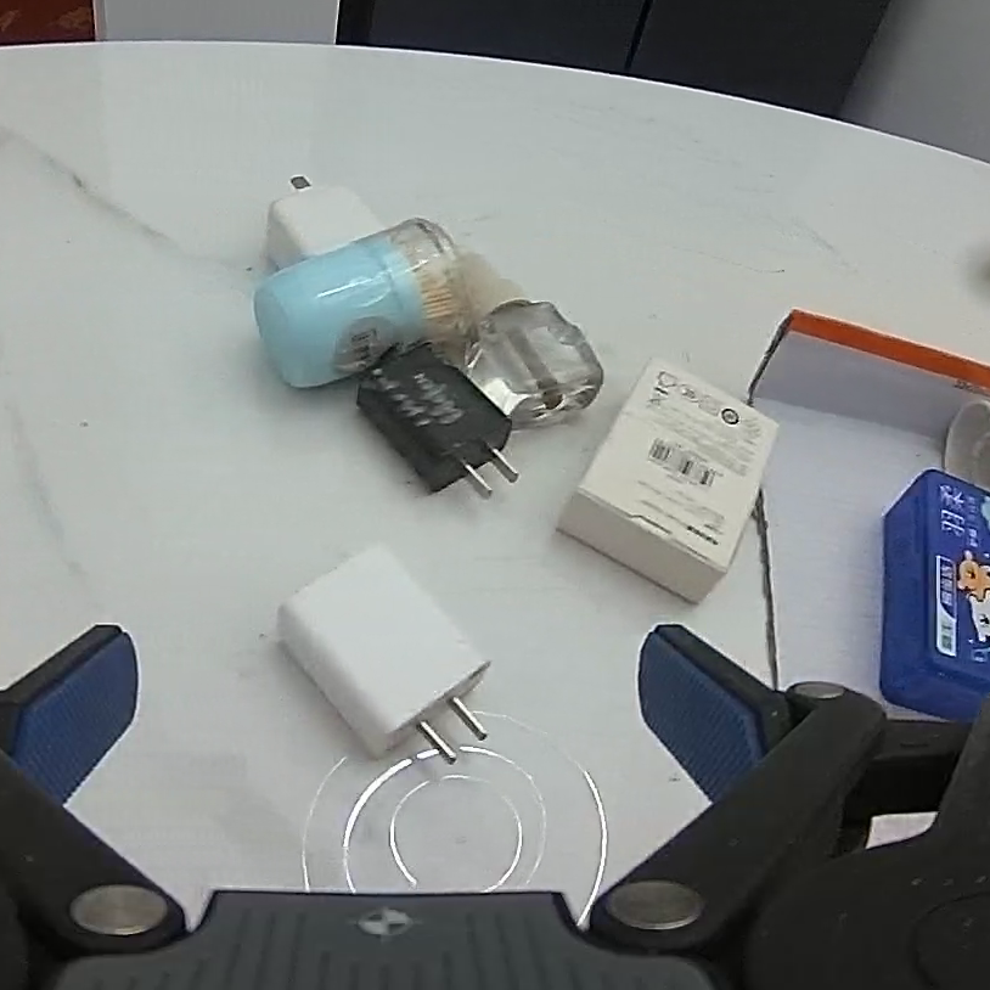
Q1. narrower than 100 millimeters, the black plug at x=418, y=399? Return JSON.
A1. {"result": true}

Q2. The white carton at x=669, y=487 width (millimetres)? Return JSON.
A2. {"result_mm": 57}

Q3. Tell me how far into the scene the white charger at x=365, y=630 sits, measured from the camera. In millimetres, please. Return JSON.
A3. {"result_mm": 253}

